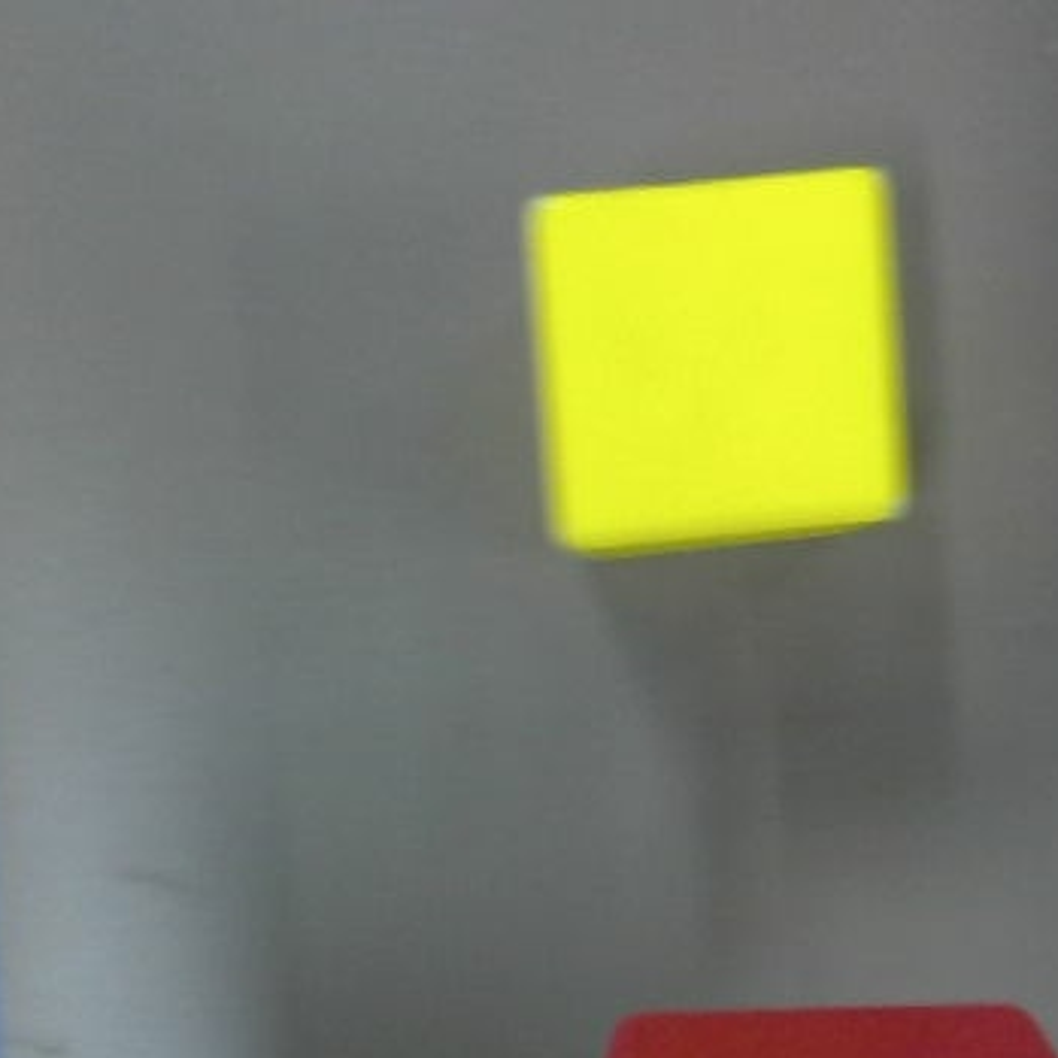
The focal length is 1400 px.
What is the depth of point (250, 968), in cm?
22.1
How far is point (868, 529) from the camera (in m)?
0.220
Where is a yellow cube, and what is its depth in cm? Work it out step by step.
Pixel: (716, 316)
Edges: (542, 377), (898, 347)
Size in the image = sqrt((898 - 542)**2 + (377 - 347)**2) = 357 px
True size ~ 5.2 cm
Distance = focal length * true size / size in the image = 1400 * 5.2 / 357 = 20.4 cm
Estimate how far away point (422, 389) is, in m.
0.211
